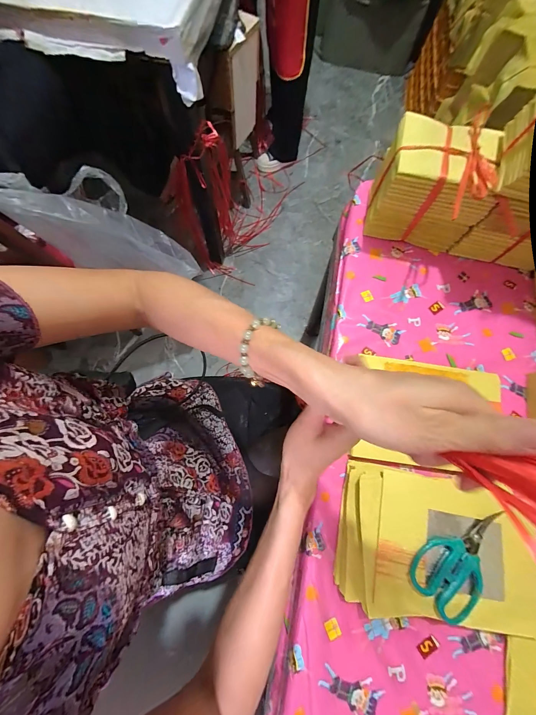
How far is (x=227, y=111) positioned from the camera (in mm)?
950

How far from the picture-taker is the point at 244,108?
103.2cm

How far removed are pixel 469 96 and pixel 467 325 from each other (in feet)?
4.121

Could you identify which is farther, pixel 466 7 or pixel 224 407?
pixel 466 7

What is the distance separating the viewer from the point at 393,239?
51.9 cm

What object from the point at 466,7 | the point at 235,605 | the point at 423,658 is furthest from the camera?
the point at 466,7

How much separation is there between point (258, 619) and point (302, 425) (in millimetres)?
181

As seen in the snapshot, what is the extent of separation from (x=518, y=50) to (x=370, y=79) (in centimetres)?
87.0

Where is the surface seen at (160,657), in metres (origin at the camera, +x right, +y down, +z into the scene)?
(-0.213, 0.592, 0.542)

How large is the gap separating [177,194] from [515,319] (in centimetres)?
114.0

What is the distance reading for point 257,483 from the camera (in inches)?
23.01

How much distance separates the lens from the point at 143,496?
0.303m

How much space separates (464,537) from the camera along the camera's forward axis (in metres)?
0.366

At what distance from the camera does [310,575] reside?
378mm

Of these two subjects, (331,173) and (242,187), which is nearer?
(242,187)

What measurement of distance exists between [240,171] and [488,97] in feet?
3.253

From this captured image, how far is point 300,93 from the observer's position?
4.044 ft

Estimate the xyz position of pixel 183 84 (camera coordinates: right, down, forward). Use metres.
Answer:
(-0.197, -0.634, 0.637)

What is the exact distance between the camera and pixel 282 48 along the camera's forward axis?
1.082 meters

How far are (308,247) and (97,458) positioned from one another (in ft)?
4.405

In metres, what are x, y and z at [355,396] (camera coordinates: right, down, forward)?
(0.053, 0.023, 0.166)

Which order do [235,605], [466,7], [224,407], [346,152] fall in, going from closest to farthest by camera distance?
[235,605], [224,407], [466,7], [346,152]

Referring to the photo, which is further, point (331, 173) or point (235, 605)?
point (331, 173)
